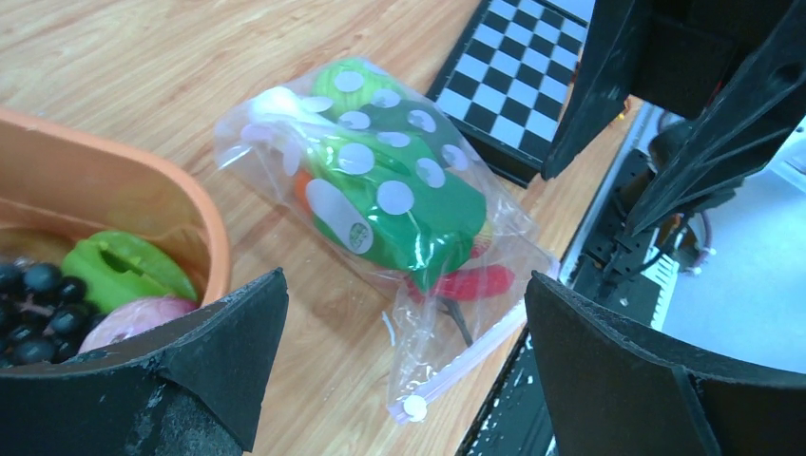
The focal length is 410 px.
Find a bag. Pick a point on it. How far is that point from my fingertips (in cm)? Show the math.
Where the fingertips would meet: pixel (406, 280), depth ≈ 14.9 cm
Bag: pixel (339, 142), depth ≈ 30.4 cm
Ahead = object depth - fingertip depth = 30.4 - 14.9 = 15.5 cm
Right of the fingertips ≈ -5.1 cm
Down from the fingertips ≈ -8.3 cm
Straight-line distance = √(ahead² + right² + down²) = √(15.5² + (-5.1)² + (-8.3)²) = 18.3 cm
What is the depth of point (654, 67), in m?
0.212
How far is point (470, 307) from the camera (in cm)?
39.3
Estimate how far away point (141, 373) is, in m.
0.067
